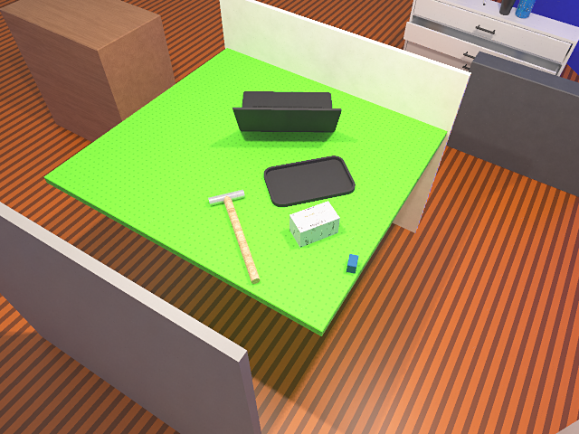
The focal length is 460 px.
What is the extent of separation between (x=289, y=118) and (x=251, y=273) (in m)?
0.568

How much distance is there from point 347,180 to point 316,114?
0.240m

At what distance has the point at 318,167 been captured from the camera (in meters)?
1.544

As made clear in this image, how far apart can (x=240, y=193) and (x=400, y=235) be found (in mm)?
993

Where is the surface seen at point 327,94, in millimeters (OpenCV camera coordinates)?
(153, -486, 1798)

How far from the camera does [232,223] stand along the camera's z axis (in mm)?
1364

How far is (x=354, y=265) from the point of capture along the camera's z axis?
1.251 metres

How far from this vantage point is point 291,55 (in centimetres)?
185.7

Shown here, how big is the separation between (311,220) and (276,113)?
40.0 cm

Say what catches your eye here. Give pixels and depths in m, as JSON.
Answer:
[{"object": "laptop", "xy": [287, 115], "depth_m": 1.496}, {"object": "tray", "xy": [308, 181], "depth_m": 1.503}, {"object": "box", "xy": [314, 223], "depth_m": 1.298}, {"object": "hammer", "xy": [237, 230], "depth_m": 1.344}]

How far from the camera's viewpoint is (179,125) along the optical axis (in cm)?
168.7

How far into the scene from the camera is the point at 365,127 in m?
1.686

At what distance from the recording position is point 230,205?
1.404 meters

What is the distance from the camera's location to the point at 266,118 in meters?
1.533

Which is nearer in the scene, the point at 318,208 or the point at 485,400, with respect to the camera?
the point at 318,208

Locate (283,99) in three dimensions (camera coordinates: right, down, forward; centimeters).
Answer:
(-2.2, -45.4, 177.2)

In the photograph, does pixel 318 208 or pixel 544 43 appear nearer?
pixel 318 208

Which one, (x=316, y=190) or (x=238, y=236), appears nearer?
(x=238, y=236)
